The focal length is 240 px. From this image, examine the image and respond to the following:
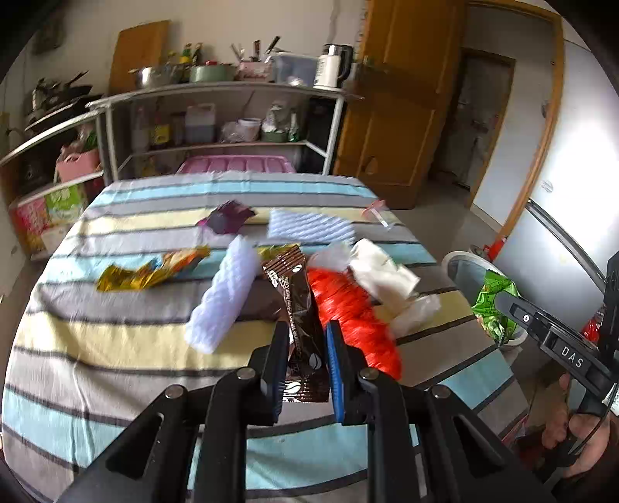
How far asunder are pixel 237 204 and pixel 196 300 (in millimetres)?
129

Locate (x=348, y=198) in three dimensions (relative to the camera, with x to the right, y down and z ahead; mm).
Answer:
(80, -128, 434)

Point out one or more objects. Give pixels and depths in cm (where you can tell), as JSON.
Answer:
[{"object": "yellow wrapper", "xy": [151, 267], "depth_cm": 20.8}, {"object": "brown coffee sachet", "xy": [296, 294], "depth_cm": 13.0}, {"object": "striped tablecloth", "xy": [97, 348]}, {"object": "white foam sleeve", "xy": [228, 294], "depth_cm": 19.0}, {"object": "foam net sheet", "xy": [310, 226]}, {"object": "purple wrapper", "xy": [226, 217], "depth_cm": 26.1}]

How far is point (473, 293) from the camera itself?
1.513 feet

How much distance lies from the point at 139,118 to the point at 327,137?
0.983 m

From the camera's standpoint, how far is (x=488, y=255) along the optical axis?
1027 mm

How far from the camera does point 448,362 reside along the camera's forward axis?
195 mm

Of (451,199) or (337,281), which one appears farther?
(451,199)

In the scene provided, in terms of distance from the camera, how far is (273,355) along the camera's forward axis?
0.281ft

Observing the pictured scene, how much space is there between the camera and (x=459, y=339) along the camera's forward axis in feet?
0.715

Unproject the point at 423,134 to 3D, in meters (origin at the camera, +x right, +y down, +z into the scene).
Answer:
(0.785, -0.879, 1.269)

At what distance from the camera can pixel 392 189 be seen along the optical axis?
1500mm

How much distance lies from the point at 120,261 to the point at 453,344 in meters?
0.396

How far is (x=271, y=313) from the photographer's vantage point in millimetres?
215

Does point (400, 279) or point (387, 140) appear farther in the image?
point (387, 140)

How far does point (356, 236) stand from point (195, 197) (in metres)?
0.268

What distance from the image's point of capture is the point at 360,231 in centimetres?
34.7

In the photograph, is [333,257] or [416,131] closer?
[333,257]
